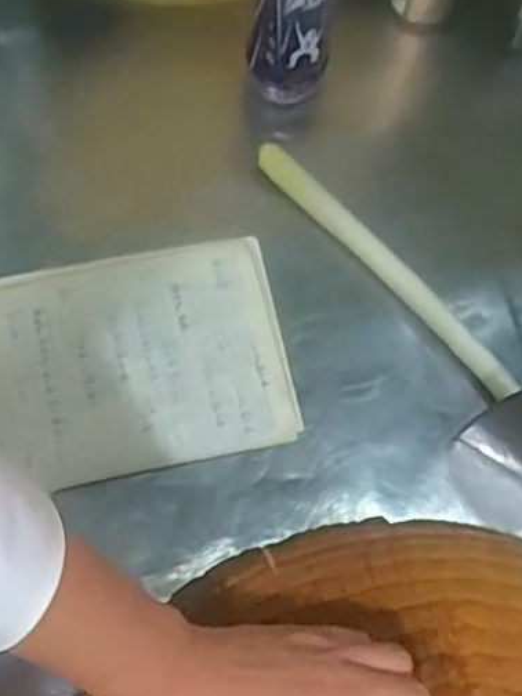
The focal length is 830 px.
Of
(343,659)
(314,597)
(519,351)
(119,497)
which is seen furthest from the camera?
(519,351)

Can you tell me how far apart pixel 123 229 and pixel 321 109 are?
0.236m

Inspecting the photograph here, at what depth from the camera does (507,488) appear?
0.631 m

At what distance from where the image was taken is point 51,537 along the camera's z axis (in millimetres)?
339

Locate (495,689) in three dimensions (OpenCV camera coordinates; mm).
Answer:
(125, 185, 447)

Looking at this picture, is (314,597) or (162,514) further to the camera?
(162,514)

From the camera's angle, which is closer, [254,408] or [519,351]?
[254,408]

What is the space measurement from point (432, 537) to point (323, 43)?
1.447ft

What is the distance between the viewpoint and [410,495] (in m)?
0.614

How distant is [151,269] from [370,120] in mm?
293

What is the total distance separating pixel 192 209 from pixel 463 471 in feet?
0.958

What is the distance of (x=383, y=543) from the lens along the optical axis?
0.476m

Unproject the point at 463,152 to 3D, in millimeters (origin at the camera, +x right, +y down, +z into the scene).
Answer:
(185, -178, 856)

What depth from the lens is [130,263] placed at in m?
0.668

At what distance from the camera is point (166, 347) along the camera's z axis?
63.2 cm

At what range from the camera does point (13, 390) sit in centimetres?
60.5

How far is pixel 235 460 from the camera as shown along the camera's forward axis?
0.612 meters

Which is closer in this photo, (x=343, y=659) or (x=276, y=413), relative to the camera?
(x=343, y=659)

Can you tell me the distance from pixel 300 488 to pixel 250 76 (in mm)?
364

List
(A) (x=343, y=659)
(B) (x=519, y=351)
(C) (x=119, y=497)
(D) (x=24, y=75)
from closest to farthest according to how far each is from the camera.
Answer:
(A) (x=343, y=659), (C) (x=119, y=497), (B) (x=519, y=351), (D) (x=24, y=75)

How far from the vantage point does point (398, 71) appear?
830 mm

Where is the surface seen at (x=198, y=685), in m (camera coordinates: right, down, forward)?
(-0.028, 0.157, 0.368)

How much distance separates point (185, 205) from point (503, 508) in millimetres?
336
